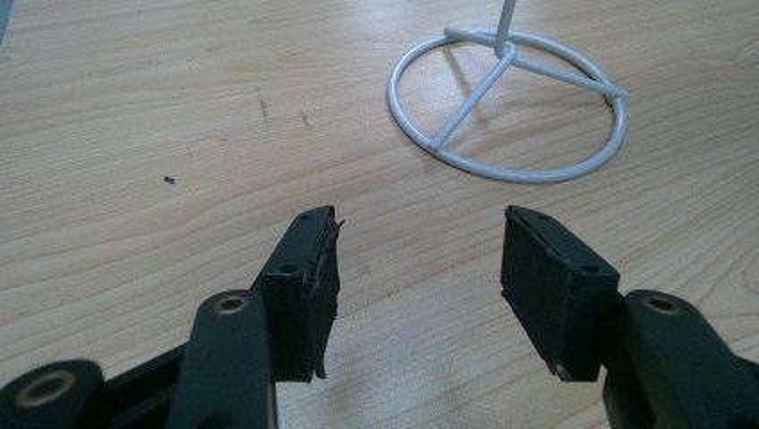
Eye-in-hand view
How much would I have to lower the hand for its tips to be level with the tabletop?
The drop is 0.055 meters.
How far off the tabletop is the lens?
The camera is at 0.146 meters.
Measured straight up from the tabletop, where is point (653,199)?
Its height is 0.000 meters.
